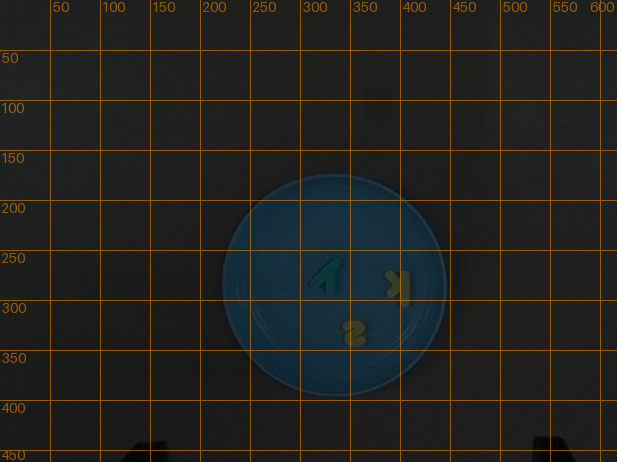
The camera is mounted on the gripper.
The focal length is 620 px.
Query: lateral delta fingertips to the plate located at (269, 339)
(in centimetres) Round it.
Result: left 10
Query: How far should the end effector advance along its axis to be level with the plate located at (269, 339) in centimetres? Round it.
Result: 39
